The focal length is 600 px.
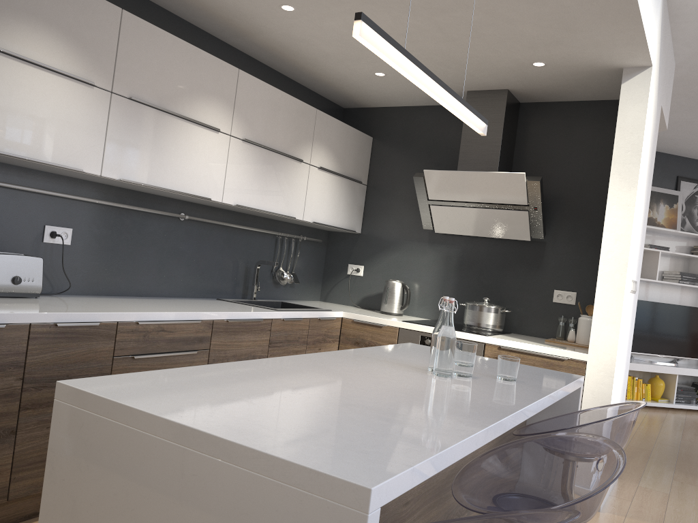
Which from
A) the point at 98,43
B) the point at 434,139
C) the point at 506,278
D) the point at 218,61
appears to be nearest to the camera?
the point at 98,43

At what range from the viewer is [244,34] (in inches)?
145

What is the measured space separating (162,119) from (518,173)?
221cm

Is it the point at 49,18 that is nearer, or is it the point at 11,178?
the point at 49,18

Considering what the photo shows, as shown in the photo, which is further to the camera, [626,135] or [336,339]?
[336,339]

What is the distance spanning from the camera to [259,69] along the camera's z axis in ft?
13.7

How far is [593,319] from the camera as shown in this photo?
3.44 meters

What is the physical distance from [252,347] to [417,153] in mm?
2146

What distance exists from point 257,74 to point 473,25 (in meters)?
1.63

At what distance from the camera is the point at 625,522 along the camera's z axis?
10.6 ft

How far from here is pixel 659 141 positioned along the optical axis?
6813 mm

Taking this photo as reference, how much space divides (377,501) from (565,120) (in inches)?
150

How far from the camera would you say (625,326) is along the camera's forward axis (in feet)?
11.7

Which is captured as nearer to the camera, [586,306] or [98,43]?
[98,43]

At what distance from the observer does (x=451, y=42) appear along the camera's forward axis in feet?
11.2

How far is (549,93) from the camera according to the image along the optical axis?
13.4 feet

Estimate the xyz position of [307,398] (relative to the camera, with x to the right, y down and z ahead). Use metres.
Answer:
(-0.10, 0.33, 1.46)

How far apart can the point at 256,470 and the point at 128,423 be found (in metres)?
0.33

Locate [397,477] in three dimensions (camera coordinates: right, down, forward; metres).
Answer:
(0.08, 0.36, 1.00)

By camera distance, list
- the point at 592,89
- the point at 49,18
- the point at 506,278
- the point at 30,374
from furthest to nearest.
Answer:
the point at 506,278, the point at 592,89, the point at 49,18, the point at 30,374

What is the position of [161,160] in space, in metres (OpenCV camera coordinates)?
(-0.97, -0.52, 3.13)

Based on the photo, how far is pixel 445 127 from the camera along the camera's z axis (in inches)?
183

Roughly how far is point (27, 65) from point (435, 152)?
116 inches
